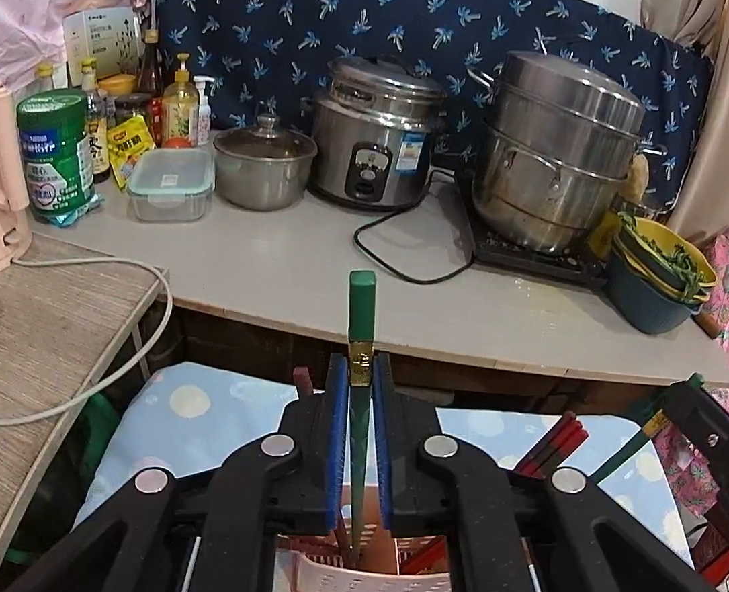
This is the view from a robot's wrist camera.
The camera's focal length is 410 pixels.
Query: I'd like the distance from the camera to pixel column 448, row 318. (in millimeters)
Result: 571 millimeters
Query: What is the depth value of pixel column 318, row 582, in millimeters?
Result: 229 millimeters
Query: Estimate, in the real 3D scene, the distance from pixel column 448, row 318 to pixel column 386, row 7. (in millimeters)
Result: 680 millimeters
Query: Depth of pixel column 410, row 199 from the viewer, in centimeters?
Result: 77.7 centimeters
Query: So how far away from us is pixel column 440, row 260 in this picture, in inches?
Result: 27.1 inches
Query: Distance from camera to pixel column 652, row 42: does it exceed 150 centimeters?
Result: no
